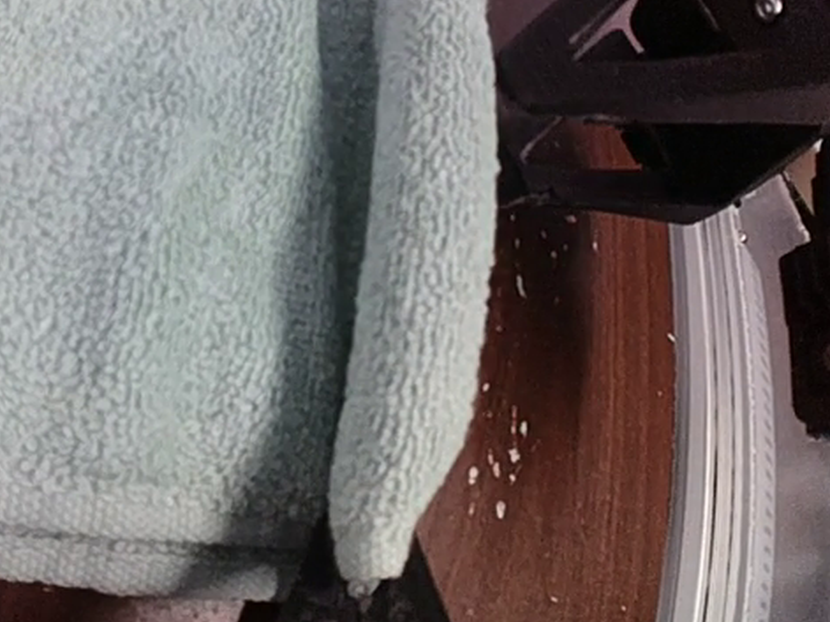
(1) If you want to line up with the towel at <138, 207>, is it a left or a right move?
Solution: Looks like left.
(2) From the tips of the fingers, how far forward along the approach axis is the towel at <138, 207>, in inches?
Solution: The towel at <138, 207> is 0.6 in ahead.
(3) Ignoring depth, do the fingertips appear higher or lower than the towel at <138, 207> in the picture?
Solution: In the picture, the fingertips appear lower than the towel at <138, 207>.
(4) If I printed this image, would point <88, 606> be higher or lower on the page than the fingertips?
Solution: In the image, point <88, 606> appears lower than the fingertips.
